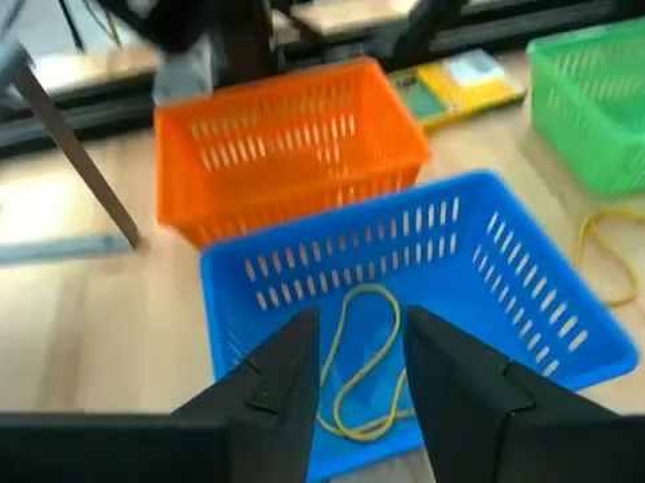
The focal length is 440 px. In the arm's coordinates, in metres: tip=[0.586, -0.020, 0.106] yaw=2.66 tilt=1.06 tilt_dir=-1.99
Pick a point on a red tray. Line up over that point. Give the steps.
Red tray: at (280, 148)
Spot straight below the gripper: (377, 449)
Gap right in the image ≈ -0.055 m
Gap up in the image ≈ 0.209 m
Image right, in the arm's axes = (cos(yaw), sin(yaw)) = (cos(2.66), sin(2.66)) = (-0.886, 0.463)
Image up, in the arm's axes = (-sin(yaw), cos(yaw)) = (-0.463, -0.886)
Move = gap right × image right + gap up × image up = -0.055 × (-0.886, 0.463) + 0.209 × (-0.463, -0.886) = (-0.048, -0.211) m
New position = tip + move = (0.586, -0.020) + (-0.048, -0.211) = (0.538, -0.231) m
Length of the move = √((-0.048)² + (-0.211)²) = 0.216 m
Lined up already (within 0.02 m)? 0.216 ≥ 0.02, so no
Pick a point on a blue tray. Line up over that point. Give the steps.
Blue tray: at (296, 269)
Spot straight below the gripper: (377, 449)
Gap right in the image ≈ -0.035 m
Gap up in the image ≈ 0.082 m
Image right, in the arm's axes = (cos(yaw), sin(yaw)) = (cos(2.66), sin(2.66)) = (-0.886, 0.463)
Image up, in the arm's axes = (-sin(yaw), cos(yaw)) = (-0.463, -0.886)
Move = gap right × image right + gap up × image up = -0.035 × (-0.886, 0.463) + 0.082 × (-0.463, -0.886) = (-0.007, -0.089) m
New position = tip + move = (0.586, -0.020) + (-0.007, -0.089) = (0.579, -0.109) m
Length of the move = √((-0.007)² + (-0.089)²) = 0.089 m
Lined up already (within 0.02 m)? 0.089 ≥ 0.02, so no
